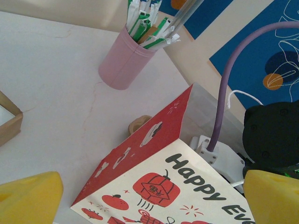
For the table at [51, 70] and pixel [272, 130], which is farther from the camera?
Answer: The table at [51, 70].
For pixel [188, 174] and pixel [109, 183], which is farther from the camera?
Answer: Pixel [109, 183].
For pixel [103, 14] and pixel [98, 186], which is farther from the camera?
Answer: Pixel [103, 14].
For pixel [81, 173] and pixel [82, 66], which is farther from the camera?
Answer: Pixel [82, 66].
